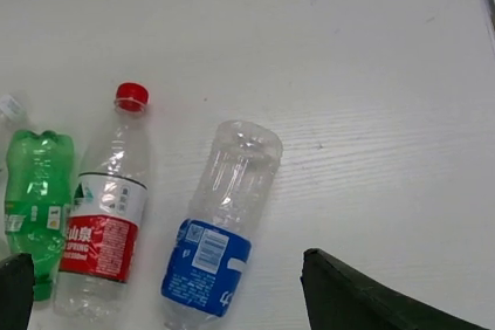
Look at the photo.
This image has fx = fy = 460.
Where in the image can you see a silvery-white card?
I can't answer that: there isn't a silvery-white card in the photo.
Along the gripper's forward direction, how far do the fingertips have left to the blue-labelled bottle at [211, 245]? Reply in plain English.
The blue-labelled bottle at [211, 245]: 5.3 in.
